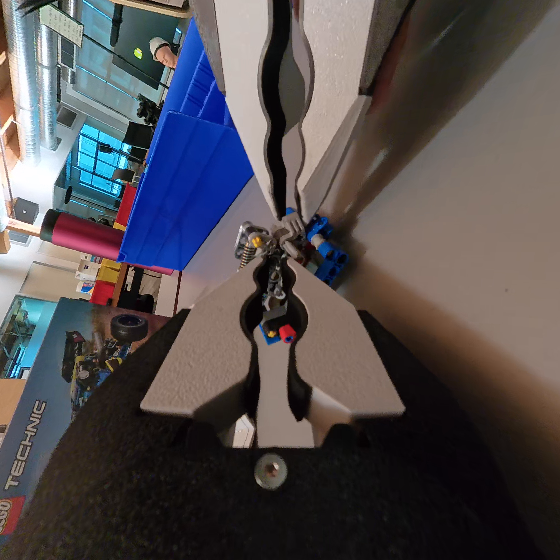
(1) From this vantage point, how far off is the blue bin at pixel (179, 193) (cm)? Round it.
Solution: About 32 centimeters.
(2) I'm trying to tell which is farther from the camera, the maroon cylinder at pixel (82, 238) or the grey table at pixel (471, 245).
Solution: The maroon cylinder.
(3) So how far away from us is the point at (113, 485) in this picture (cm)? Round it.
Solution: About 5 centimeters.
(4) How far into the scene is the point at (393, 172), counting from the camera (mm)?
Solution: About 145 millimeters.
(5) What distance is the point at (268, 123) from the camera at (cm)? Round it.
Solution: About 12 centimeters.
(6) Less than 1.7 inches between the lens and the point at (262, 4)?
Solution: No.
